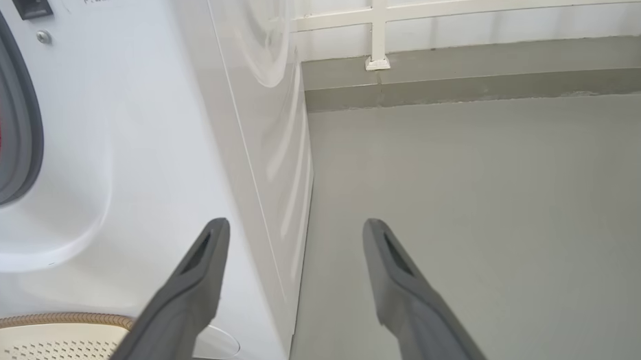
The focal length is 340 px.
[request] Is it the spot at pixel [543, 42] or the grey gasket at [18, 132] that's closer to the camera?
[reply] The grey gasket at [18, 132] is in front.
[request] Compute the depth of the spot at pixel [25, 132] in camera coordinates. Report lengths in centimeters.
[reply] 24.3 centimeters from the camera.
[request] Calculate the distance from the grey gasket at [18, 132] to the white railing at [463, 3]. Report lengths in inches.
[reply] Best guess: 45.2 inches.
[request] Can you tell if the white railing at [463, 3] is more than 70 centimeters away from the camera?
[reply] yes
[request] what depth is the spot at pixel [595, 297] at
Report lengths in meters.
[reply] It's 0.508 meters away.
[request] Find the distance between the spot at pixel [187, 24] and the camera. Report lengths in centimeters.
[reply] Somewhere near 19.1 centimeters.
